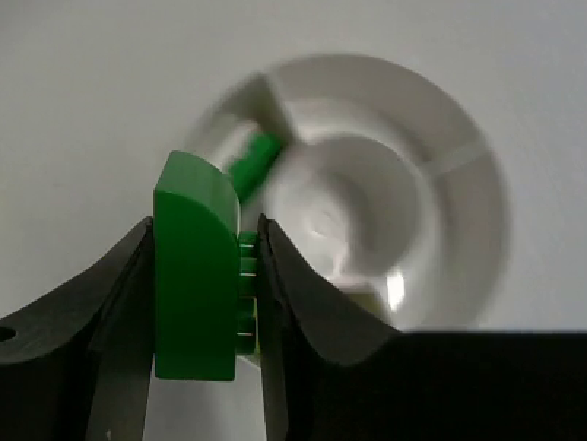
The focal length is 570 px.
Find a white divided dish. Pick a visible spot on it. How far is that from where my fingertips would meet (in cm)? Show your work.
Where the fingertips would meet: pixel (209, 233), depth ≈ 14.9 cm
White divided dish: pixel (381, 120), depth ≈ 31.5 cm
Ahead = object depth − fingertip depth = 31.5 − 14.9 = 16.6 cm
Right of the fingertips ≈ 8.8 cm
Down from the fingertips ≈ -4.3 cm
Straight-line distance = √(ahead² + right² + down²) = √(16.6² + 8.8² + (-4.3)²) = 19.3 cm
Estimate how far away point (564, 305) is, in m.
0.326
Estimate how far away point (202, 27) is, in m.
0.363
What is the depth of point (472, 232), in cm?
27.3
